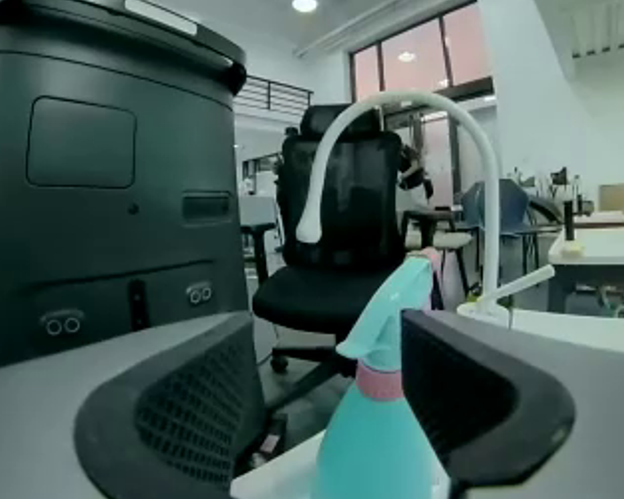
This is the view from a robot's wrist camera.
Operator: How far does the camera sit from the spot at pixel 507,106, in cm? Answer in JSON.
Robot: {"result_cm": 365.5}
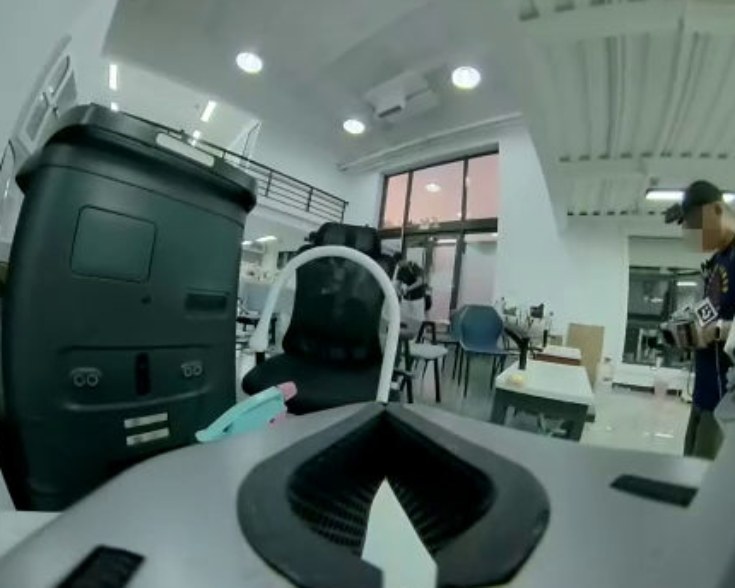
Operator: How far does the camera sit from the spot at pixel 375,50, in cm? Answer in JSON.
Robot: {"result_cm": 335.1}
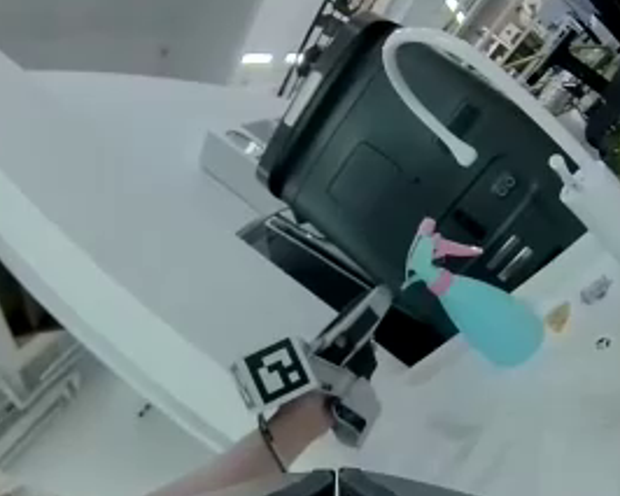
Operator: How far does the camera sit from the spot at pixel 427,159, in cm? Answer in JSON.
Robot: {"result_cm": 73.6}
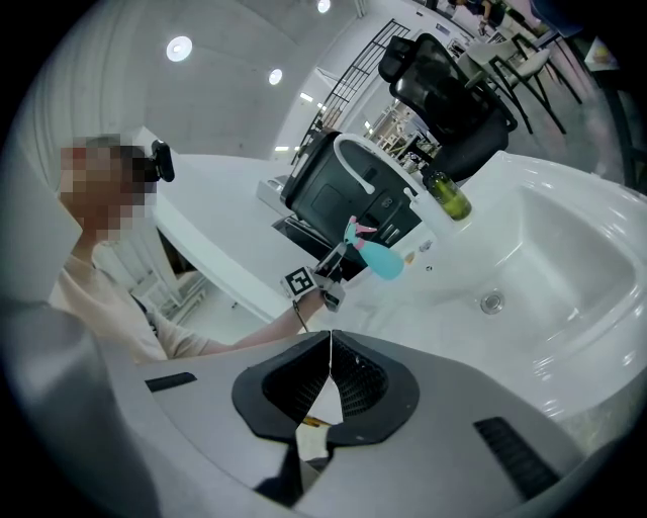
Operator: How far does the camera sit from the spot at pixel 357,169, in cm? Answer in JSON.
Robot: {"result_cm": 68.3}
